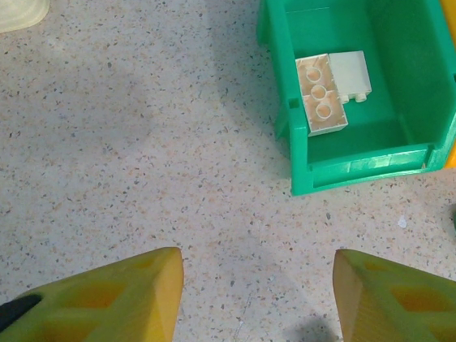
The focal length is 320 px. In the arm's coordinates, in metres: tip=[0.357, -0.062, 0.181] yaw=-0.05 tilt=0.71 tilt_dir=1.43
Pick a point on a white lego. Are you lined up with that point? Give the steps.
White lego: at (349, 71)
Going straight down, the gripper lands at: (244, 240)
Offset right in the picture ≈ 0.088 m
Offset up in the picture ≈ 0.140 m
Picture right, in the arm's axes = (cos(yaw), sin(yaw)) = (cos(-0.05), sin(-0.05)) = (0.999, -0.050)
Picture up, in the arm's axes = (-sin(yaw), cos(yaw)) = (0.050, 0.999)
Move = offset right * picture right + offset up * picture up = 0.088 * (0.999, -0.050) + 0.140 * (0.050, 0.999) = (0.095, 0.135) m
New position = tip + move = (0.357, -0.062) + (0.095, 0.135) = (0.452, 0.073) m
Length of the move = sqrt(0.095^2 + 0.135^2) = 0.165 m
Lined up (within 0.02 m)? 0.165 >= 0.02, so no
